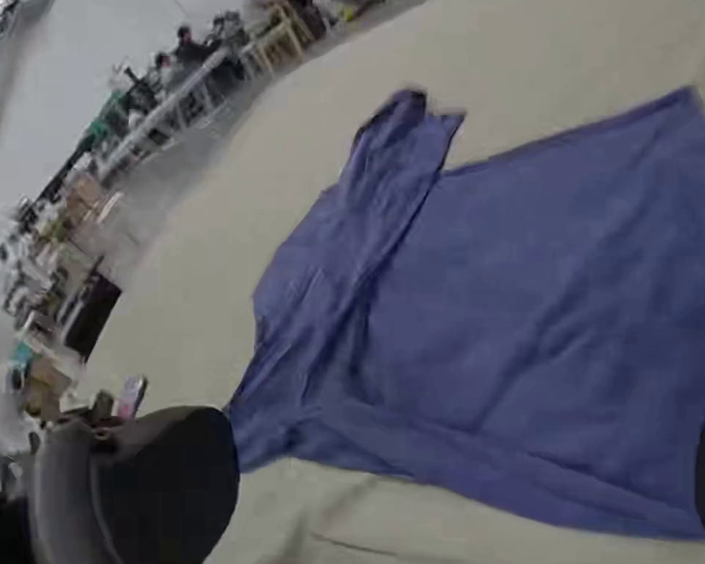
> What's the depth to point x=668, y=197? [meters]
roughly 0.266 m
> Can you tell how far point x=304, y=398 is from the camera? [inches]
roughly 15.8 in
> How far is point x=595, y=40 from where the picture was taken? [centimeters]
roughly 44.4 cm
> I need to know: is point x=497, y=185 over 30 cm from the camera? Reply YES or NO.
YES
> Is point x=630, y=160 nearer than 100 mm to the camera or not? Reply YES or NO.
NO
